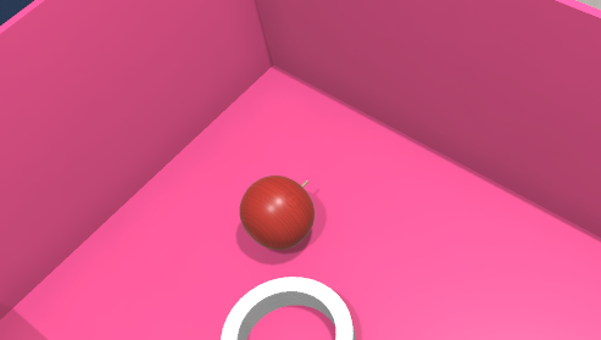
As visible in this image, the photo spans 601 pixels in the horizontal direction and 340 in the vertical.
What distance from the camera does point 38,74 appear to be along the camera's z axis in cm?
57.5

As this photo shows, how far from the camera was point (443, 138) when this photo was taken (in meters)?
0.667

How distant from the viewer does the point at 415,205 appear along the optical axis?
25.88 inches

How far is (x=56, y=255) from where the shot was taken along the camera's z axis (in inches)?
26.51

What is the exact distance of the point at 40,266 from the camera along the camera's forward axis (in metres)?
0.665

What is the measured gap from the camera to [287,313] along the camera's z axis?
0.615 m

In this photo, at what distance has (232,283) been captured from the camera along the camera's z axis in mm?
641
